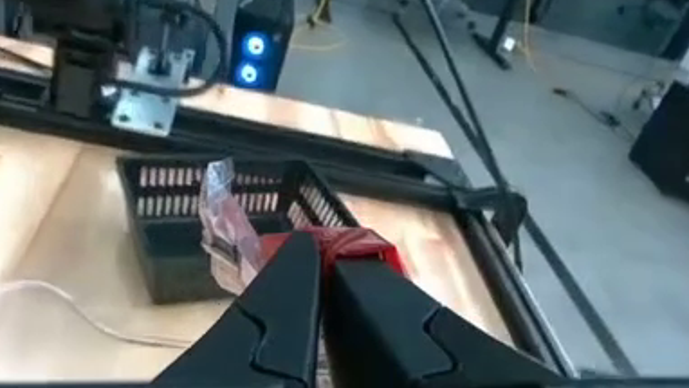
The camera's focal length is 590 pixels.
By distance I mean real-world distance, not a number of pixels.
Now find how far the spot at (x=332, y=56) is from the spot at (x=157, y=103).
2.98 m.
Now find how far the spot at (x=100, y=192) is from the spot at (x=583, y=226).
2.41 m.
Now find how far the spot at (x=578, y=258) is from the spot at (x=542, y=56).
2.98 m.
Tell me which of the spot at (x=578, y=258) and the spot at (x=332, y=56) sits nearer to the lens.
The spot at (x=578, y=258).
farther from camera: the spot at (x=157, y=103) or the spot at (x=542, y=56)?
The spot at (x=542, y=56).
